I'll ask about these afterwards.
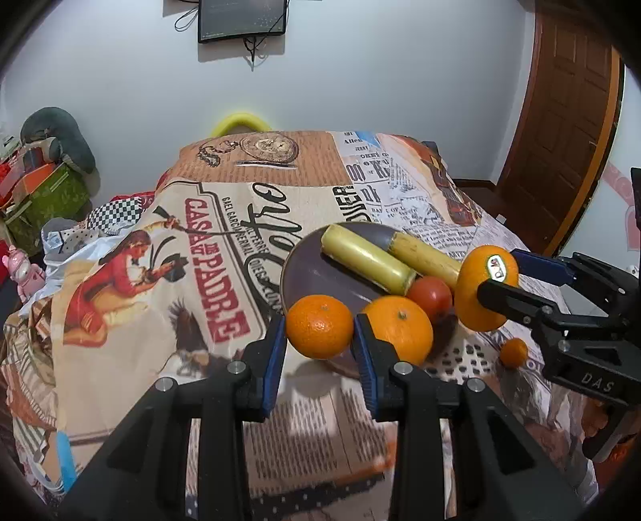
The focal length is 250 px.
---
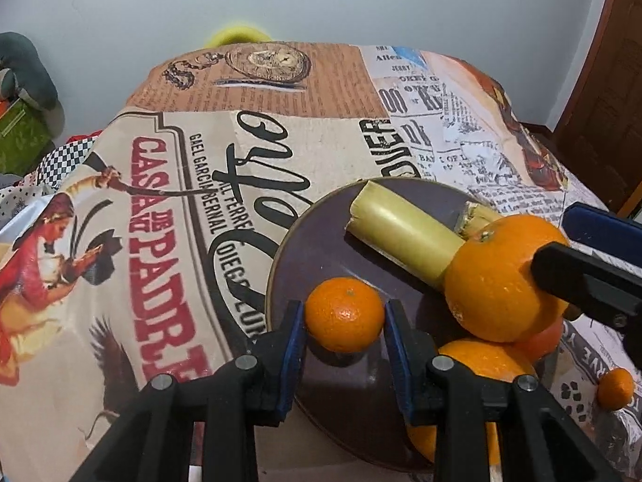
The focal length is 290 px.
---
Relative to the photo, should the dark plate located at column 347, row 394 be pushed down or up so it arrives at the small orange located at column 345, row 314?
up
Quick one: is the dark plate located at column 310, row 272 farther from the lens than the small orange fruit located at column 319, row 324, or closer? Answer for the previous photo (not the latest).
farther
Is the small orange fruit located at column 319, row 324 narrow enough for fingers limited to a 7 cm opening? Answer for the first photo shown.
yes
